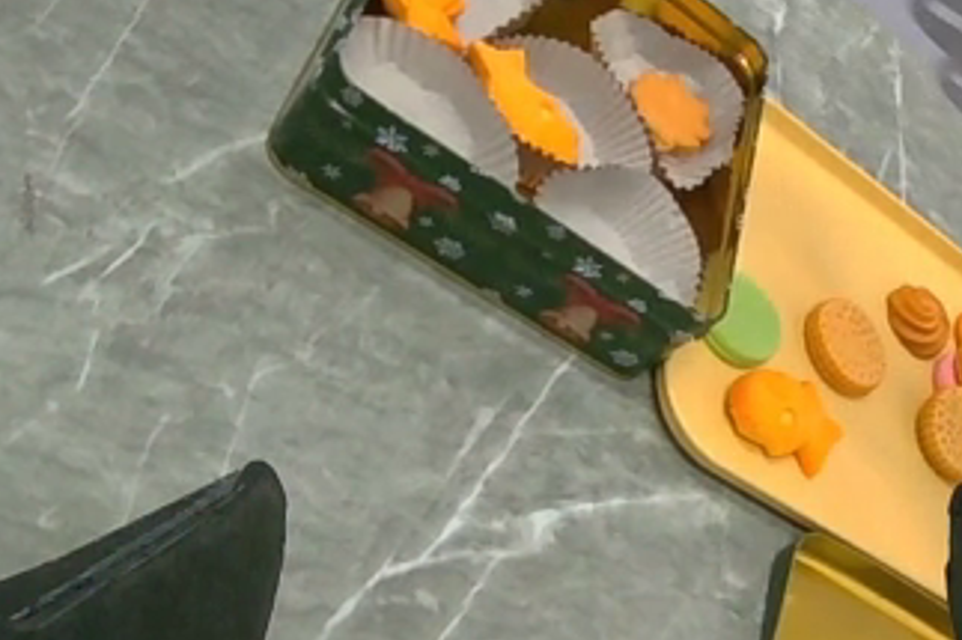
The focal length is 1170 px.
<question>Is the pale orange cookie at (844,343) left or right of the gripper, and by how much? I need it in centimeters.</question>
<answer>It comes to 9.1 centimeters to the right.</answer>
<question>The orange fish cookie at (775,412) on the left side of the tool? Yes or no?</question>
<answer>no</answer>
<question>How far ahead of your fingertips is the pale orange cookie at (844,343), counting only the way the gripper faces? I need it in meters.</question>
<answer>It's 0.281 meters.</answer>
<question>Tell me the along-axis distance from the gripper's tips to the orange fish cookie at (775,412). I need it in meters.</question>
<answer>Estimated 0.221 meters.</answer>
